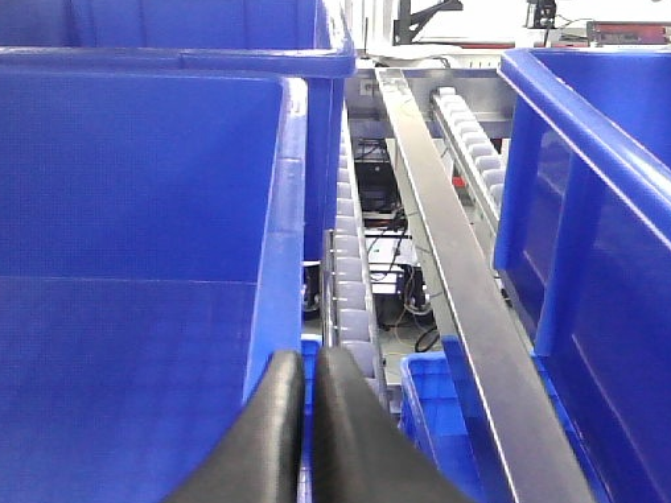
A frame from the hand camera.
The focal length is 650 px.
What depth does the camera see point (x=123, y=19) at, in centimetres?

approximately 84.2 cm

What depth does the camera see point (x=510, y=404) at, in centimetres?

approximately 34.1 cm

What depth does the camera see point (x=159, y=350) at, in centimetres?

approximately 41.8 cm

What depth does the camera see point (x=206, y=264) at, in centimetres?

approximately 47.4 cm

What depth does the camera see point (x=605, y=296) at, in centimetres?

approximately 34.7 cm

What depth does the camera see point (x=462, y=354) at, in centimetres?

approximately 38.2 cm

